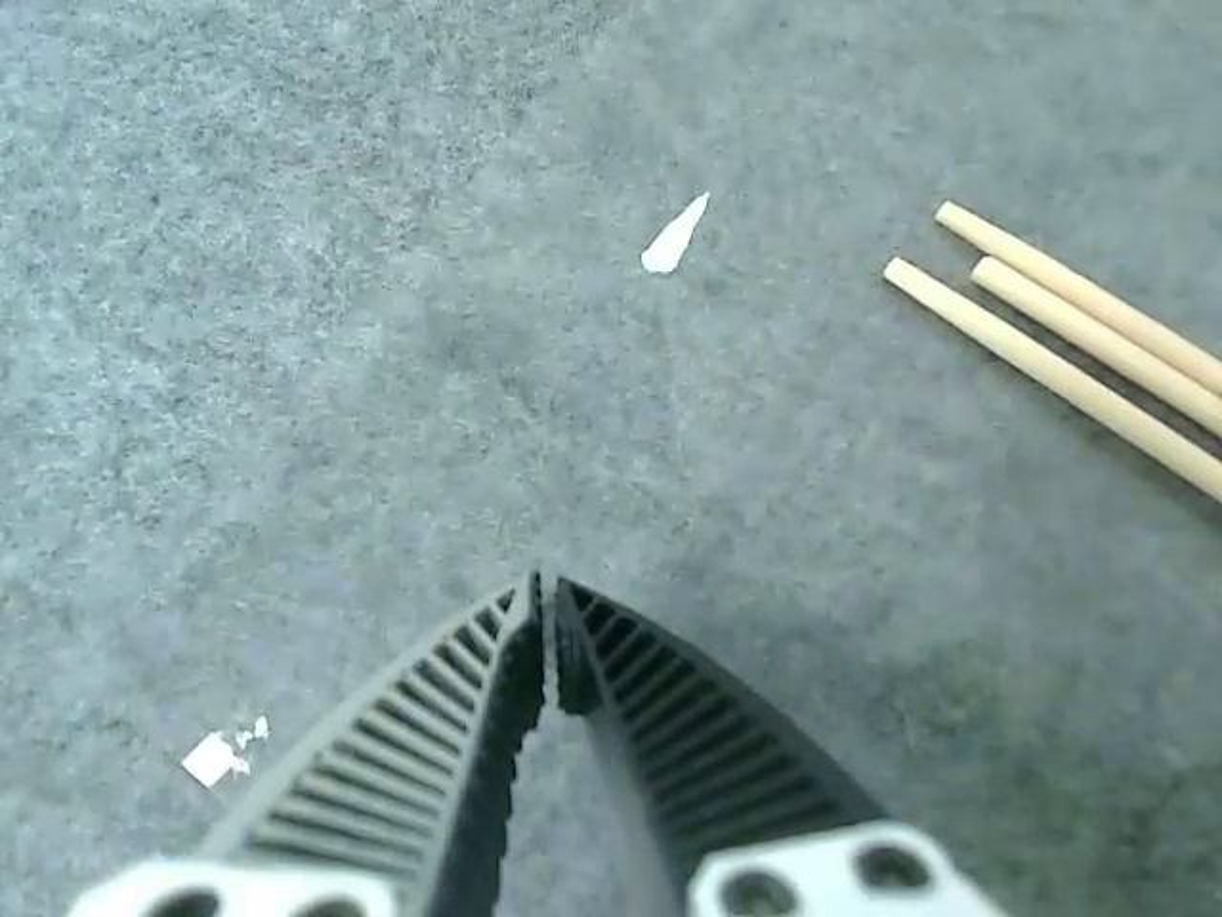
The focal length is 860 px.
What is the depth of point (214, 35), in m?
0.207
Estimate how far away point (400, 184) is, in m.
0.191
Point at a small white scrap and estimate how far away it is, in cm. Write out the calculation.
Pixel: (673, 235)
Endpoints: (647, 273), (707, 203)
Size in pixels = sqrt((707 - 647)^2 + (273 - 203)^2) = 92 px
Actual size ≈ 2.0 cm
Distance = focal length * actual size / size in pixels = 860 * 2.0 / 92 = 18.7 cm
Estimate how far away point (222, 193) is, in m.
0.193
